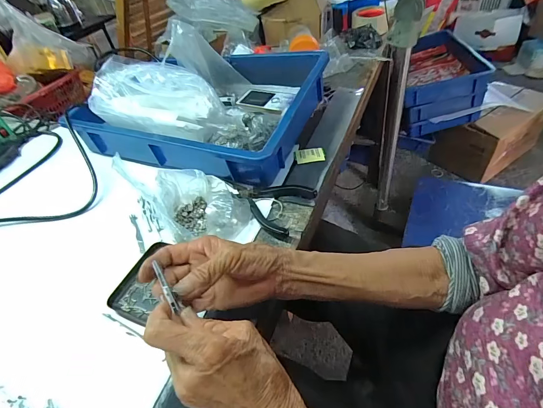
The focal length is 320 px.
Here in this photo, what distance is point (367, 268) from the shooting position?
0.320 meters

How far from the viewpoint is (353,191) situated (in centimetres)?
137.9

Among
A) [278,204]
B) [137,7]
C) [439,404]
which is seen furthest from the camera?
[137,7]

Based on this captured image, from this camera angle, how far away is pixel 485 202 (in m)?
1.107

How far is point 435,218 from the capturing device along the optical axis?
3.591 ft

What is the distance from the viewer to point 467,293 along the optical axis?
0.307 metres

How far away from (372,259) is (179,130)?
367 mm

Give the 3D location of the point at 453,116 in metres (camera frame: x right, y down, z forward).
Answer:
(0.682, -0.326, 1.198)

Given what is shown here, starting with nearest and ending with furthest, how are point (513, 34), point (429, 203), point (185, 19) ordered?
point (185, 19)
point (429, 203)
point (513, 34)

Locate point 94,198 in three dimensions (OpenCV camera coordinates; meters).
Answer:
(-0.288, -0.009, 0.522)

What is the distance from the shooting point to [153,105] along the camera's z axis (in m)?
0.536

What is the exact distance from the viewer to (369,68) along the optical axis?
0.732 m

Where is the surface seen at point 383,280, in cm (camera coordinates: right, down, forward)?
(11.1, 7.6, 31.8)

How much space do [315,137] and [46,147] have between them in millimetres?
589

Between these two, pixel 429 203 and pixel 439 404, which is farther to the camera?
pixel 429 203

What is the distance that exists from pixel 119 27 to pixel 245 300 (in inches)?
61.75

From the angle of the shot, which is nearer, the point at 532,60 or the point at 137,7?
the point at 137,7

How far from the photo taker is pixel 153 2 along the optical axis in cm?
135.6

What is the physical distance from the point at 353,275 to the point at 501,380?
0.133 metres

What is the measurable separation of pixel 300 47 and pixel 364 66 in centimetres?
15.4

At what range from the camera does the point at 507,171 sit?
1441 mm

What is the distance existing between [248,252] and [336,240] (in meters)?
0.221
